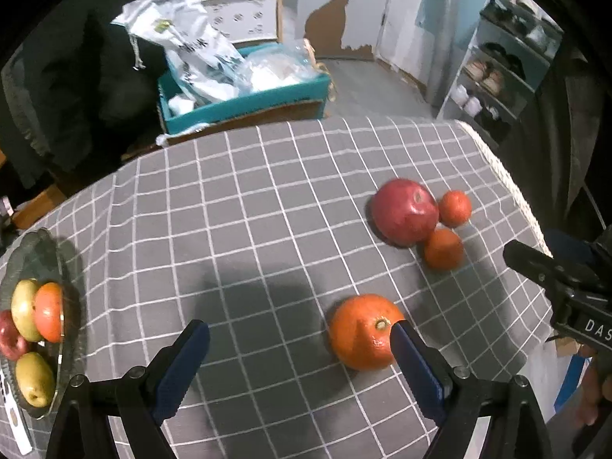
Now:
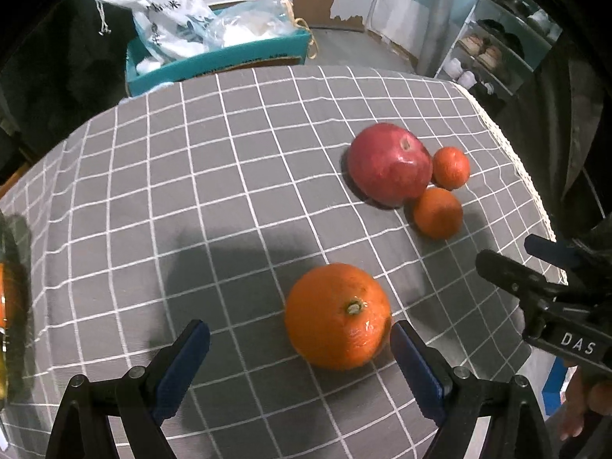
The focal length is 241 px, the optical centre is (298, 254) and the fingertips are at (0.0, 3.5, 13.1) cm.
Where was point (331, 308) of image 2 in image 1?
[365, 325]
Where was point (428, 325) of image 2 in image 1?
[436, 339]
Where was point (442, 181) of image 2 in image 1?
[447, 221]
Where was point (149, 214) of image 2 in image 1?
[210, 251]
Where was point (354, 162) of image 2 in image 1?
[377, 211]
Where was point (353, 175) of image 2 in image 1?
[376, 221]
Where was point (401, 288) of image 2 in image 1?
[414, 311]
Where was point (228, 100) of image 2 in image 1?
[269, 152]
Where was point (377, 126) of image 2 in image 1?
[395, 182]
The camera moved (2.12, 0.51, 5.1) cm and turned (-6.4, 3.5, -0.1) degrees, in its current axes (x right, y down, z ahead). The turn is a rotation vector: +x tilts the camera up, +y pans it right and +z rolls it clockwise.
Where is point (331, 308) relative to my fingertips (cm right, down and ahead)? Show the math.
Same point in image 1: (365, 325)
Lens distortion: too large to triangulate
Depth ≈ 11.5 cm
Right of the camera = (x - centre x) · depth / focal length = (331 - 298) · 11.5 / 241 = 1.6 cm
Down from the camera = (y - centre y) · depth / focal length = (308 - 254) · 11.5 / 241 = 2.6 cm
Offset = (right, down, depth) - fingertips = (1.6, 2.6, 11.5) - (0.0, 3.5, 13.1) = (1.6, -0.9, -1.6) cm
Is that point where the fingertips would close? maybe
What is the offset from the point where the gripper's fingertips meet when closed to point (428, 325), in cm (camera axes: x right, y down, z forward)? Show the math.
Same point in image 1: (436, 339)
Lens distortion: too large to triangulate
Depth ≈ 16.3 cm
Right of the camera ≈ 10.1 cm
Down from the camera ≈ 5.5 cm
Offset = (right, down, depth) - fingertips = (10.1, 5.5, 16.3) - (0.0, 3.5, 13.1) = (10.1, 2.0, 3.2) cm
Is that point where the fingertips would close? no
